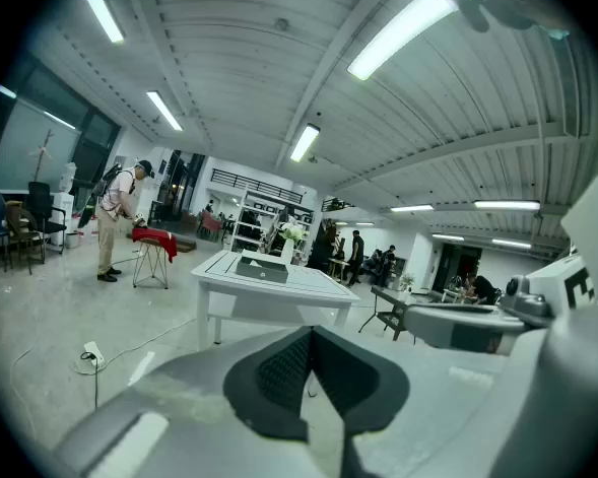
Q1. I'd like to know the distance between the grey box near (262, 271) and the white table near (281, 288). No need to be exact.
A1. 0.1 m or so.

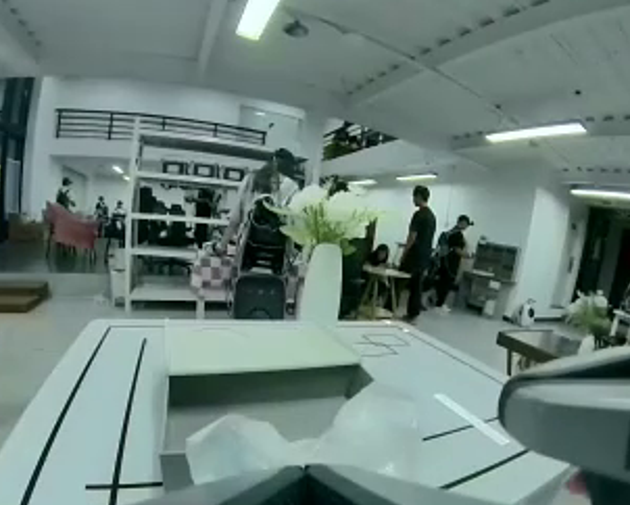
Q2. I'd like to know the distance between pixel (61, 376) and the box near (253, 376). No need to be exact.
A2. 0.3 m or so.

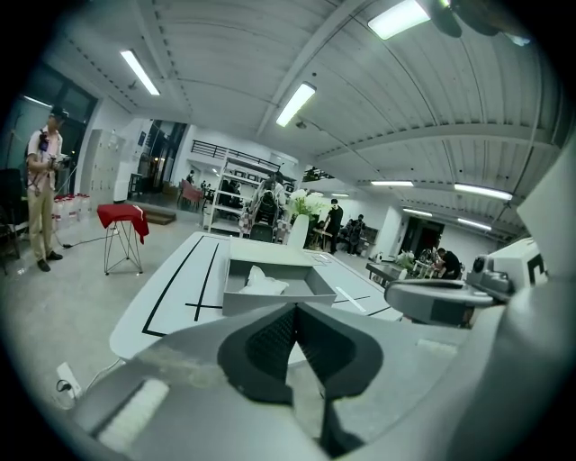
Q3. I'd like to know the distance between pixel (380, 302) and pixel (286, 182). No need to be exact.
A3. 3.4 m or so.

